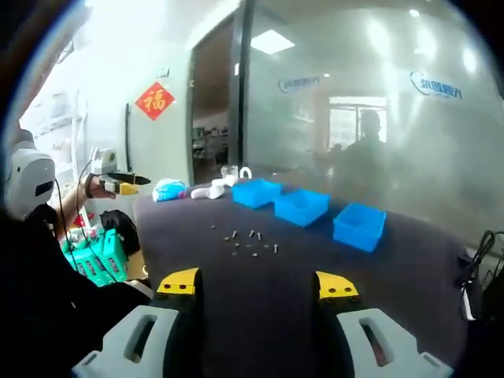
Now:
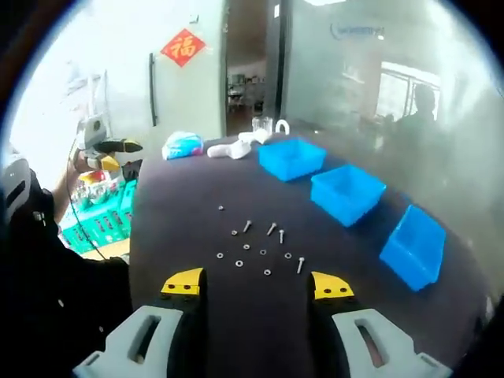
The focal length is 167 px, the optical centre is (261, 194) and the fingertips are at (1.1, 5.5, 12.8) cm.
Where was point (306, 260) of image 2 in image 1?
[279, 246]
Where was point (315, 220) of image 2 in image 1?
[280, 227]
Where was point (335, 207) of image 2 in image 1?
[293, 215]
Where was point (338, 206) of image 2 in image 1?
[294, 214]
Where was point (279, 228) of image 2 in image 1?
[257, 232]
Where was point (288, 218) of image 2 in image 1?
[261, 228]
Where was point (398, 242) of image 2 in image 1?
[342, 223]
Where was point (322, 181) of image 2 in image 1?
[281, 201]
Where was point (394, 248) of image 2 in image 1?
[342, 228]
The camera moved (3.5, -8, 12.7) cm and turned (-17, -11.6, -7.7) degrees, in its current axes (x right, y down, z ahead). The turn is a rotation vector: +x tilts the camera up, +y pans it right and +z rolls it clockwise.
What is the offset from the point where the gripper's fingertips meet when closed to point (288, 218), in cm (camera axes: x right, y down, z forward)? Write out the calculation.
Match in image 1: (261, 228)
Lens distortion: small
Without the rotation = (261, 228) rotated by (17, 11.6, 7.7) degrees = (294, 180)
Parallax in y = 180 − 218 = -38 px
Pixels from centre = 180 − 194 = -14 px
Depth = (focal length × move down − pixels from centre × move ahead) / parallax = (167 × (-8) − (-14) × 12.7) / (-38) = (-1336 − (-177.8)) / (-38) = -1158.2 / (-38) = 30.5 cm
Right of the camera ≈ 5.1 cm
Down from the camera ≈ 4.5 cm
Offset = (right, down, depth) − fingertips = (5.1, 4.5, 30.5) − (1.1, 5.5, 12.8) = (4.0, -1.0, 17.7) cm
Between the fingers? no
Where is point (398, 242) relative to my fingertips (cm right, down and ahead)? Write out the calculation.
Match in image 1: (342, 223)
Lens distortion: too large to triangulate
Depth by eye ≈ 18.5 cm
Right of the camera ≈ 21.1 cm
Down from the camera ≈ 7.5 cm
Offset = (right, down, depth) − fingertips = (21.1, 7.5, 18.5) − (1.1, 5.5, 12.8) = (20.0, 2.0, 5.7) cm
Between the fingers? no
